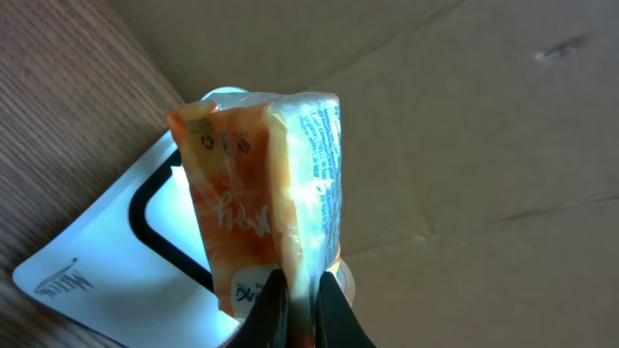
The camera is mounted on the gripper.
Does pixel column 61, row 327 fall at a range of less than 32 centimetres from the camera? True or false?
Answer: true
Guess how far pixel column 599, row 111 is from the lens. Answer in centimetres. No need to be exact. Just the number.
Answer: 16
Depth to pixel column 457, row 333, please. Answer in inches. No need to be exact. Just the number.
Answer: 11
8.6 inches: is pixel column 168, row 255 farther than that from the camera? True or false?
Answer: false
